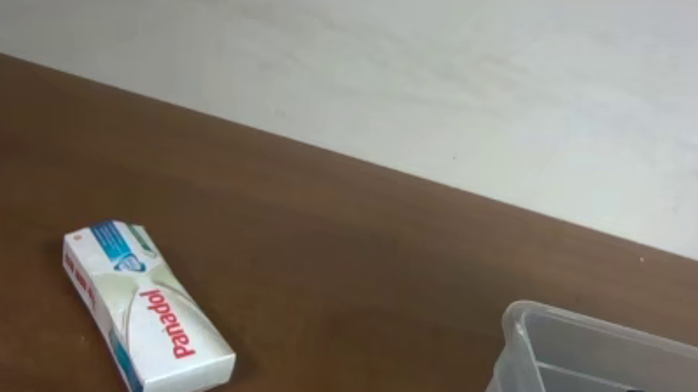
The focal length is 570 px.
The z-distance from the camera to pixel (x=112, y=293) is 0.297 m.
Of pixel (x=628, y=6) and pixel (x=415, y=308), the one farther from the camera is pixel (x=628, y=6).
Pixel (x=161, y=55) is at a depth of 0.584 m.
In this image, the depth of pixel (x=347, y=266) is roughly 0.439 m.
